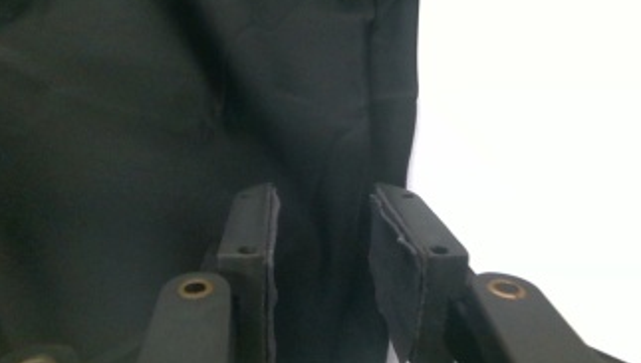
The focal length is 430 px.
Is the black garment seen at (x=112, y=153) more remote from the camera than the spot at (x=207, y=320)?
Yes.
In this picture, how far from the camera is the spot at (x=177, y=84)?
169 mm from the camera.
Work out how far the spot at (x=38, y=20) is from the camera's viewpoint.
Somewhere near 174 mm.
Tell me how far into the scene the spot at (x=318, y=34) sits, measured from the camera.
182 mm.
